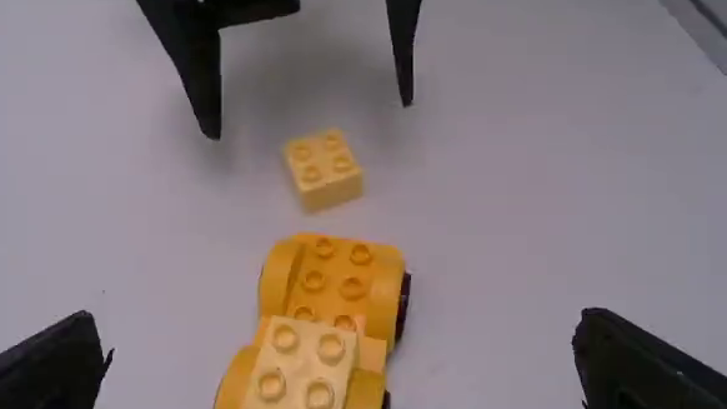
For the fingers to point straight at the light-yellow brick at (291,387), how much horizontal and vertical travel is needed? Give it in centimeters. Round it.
Left 2 centimeters, down 6 centimeters

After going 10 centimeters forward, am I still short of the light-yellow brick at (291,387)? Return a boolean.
False

